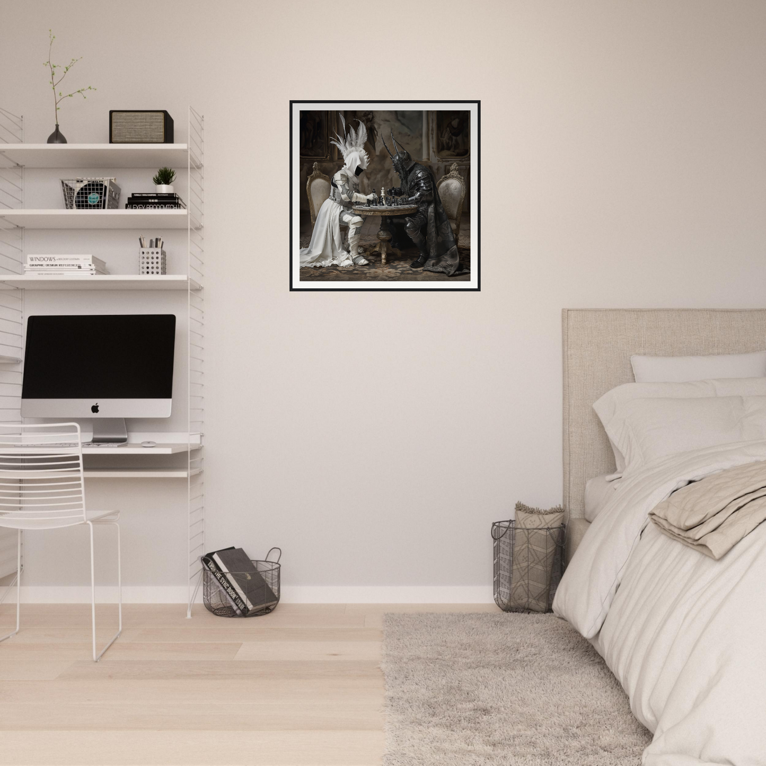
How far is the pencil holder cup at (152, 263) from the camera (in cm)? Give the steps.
Edge pixels: (138, 261), (166, 261)
Real size ≈ 12.3 cm
Size in pixels = 166 - 138 = 28 px
Focal length ≈ 680 px
Depth = focal length * real size / size in pixels = 680 * 12.3 / 28 = 298.7 cm
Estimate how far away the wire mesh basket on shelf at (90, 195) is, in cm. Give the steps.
Edge pixels: (63, 193), (120, 193)
Real size ≈ 25.3 cm
Size in pixels = 120 - 63 = 57 px
Depth = focal length * real size / size in pixels = 680 * 25.3 / 57 = 301.8 cm
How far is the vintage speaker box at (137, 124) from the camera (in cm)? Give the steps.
Edge pixels: (108, 126), (173, 126)
Real size ≈ 28.2 cm
Size in pixels = 173 - 108 = 65 px
Depth = focal length * real size / size in pixels = 680 * 28.2 / 65 = 295.0 cm
